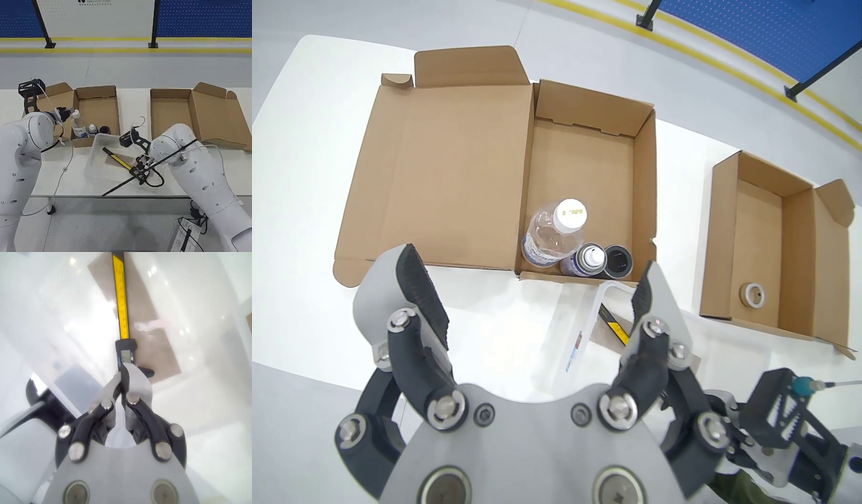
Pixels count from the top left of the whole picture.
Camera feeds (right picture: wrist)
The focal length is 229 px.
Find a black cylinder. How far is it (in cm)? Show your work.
Position in the image: (619, 261)
Opposite edges: (614, 278), (621, 246)
Apparent size = √((621 - 614)² + (278 - 246)²) = 33 px
True size ≈ 5.0 cm
Distance from the camera = focal length × true size / apparent size = 229 × 5.0 / 33 = 34.7 cm
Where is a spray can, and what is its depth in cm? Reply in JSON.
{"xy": [588, 259], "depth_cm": 29.4}
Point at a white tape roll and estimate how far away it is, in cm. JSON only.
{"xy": [753, 295], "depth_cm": 44.4}
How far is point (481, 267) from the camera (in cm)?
31.4
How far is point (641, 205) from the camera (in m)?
0.414
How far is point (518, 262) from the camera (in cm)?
34.6
